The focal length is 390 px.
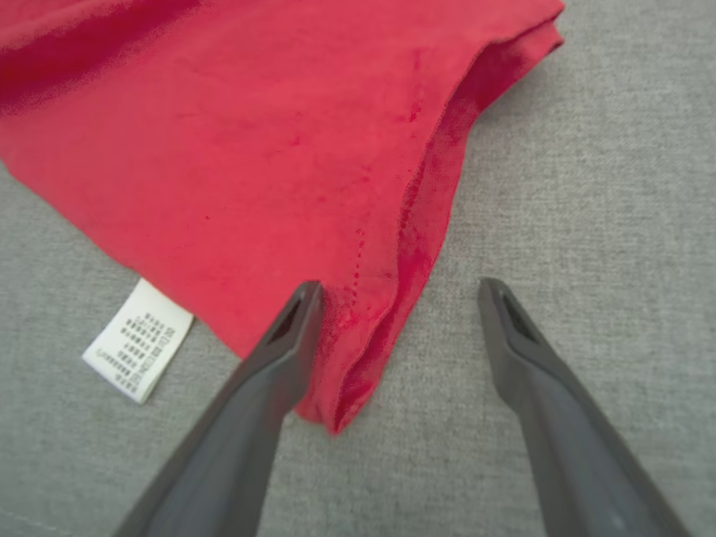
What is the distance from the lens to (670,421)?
79 mm

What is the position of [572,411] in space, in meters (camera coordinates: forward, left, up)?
(0.065, -0.037, -0.025)

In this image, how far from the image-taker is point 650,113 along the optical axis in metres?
0.10

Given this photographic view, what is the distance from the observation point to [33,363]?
13.5 cm

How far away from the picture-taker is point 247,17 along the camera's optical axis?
153 millimetres

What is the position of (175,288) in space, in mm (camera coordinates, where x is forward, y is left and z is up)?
(125, 56, -6)

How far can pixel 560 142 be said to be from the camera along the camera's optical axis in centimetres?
10.9

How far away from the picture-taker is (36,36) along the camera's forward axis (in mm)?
162

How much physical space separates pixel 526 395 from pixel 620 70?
4.19 inches

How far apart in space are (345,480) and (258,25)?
15.8 centimetres

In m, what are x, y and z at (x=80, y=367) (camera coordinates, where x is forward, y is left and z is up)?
(0.129, 0.088, -0.032)

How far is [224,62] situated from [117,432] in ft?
0.43

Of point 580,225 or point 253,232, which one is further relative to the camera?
point 253,232

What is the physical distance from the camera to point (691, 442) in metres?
0.08

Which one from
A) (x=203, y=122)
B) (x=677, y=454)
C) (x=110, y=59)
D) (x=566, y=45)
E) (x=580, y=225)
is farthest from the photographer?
(x=110, y=59)

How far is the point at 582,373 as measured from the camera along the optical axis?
0.09 m

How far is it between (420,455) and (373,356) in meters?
0.03

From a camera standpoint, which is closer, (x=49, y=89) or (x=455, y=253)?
(x=455, y=253)

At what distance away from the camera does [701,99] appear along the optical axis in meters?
0.10

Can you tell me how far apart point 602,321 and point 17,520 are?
0.18 meters

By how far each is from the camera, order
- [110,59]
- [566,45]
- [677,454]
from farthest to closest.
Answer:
[110,59]
[566,45]
[677,454]

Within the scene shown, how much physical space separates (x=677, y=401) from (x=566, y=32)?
0.379 ft
